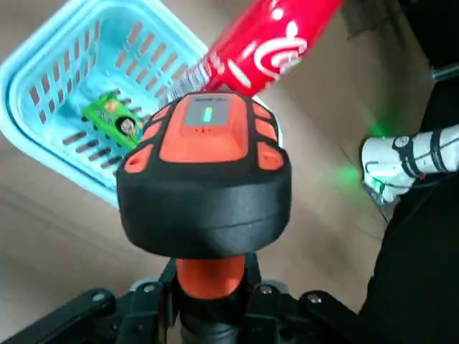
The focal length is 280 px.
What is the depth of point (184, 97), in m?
0.136
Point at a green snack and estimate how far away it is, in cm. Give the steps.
Position in the image: (109, 115)
Edge pixels: (104, 132), (128, 109)
Apparent size = sqrt((128 - 104)^2 + (132 - 109)^2) = 33 px
Actual size: about 5.5 cm
Depth = focal length * actual size / apparent size = 280 * 5.5 / 33 = 46.7 cm
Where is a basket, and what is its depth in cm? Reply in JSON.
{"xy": [99, 46], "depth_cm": 39.7}
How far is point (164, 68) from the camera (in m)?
0.421
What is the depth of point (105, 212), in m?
0.454
